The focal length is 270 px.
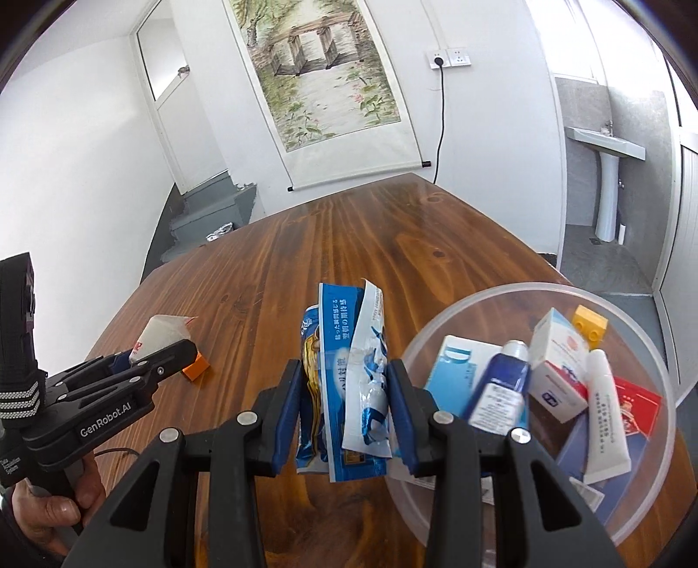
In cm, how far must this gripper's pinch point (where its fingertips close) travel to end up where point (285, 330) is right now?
19.8

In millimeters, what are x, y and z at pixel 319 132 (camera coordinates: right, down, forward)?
(-119, -820, 1140)

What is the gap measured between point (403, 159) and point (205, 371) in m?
1.15

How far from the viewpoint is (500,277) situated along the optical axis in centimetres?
27.1

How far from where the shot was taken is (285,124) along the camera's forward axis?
116.5cm

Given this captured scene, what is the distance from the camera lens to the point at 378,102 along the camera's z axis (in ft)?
3.08

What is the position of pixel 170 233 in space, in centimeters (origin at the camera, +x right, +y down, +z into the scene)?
(-143.2, -54.2, 185.0)

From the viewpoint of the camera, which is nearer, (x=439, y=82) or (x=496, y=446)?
(x=496, y=446)

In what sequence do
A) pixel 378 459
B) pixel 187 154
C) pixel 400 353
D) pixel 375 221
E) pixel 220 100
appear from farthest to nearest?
pixel 187 154, pixel 220 100, pixel 375 221, pixel 400 353, pixel 378 459

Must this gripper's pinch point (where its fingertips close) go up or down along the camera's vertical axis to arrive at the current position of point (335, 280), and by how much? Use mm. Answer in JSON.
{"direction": "up", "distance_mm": 61}

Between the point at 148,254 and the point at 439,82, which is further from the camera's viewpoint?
the point at 148,254

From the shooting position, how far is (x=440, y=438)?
0.07 meters

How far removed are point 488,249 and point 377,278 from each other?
158mm

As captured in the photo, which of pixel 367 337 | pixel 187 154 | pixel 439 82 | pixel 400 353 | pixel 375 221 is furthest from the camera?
pixel 187 154

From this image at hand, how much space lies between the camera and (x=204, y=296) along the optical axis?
471 mm

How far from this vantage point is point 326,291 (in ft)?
0.42

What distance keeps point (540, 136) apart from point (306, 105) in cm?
108.1

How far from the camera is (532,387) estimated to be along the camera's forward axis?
0.13 meters

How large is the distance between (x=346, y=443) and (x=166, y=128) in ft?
8.21

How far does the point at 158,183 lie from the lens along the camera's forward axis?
1.65 m

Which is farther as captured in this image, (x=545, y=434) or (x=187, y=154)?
(x=187, y=154)

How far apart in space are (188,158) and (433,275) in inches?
85.82

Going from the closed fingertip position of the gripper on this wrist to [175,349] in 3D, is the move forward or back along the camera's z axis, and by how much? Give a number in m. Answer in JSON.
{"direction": "forward", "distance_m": 0.027}

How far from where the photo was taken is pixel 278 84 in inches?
40.06

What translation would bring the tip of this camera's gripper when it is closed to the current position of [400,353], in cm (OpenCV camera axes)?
(5.0, 1.3, 10.8)

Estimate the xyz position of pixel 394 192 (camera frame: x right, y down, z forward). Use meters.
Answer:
(0.121, -0.254, 0.604)

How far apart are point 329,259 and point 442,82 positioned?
957 mm
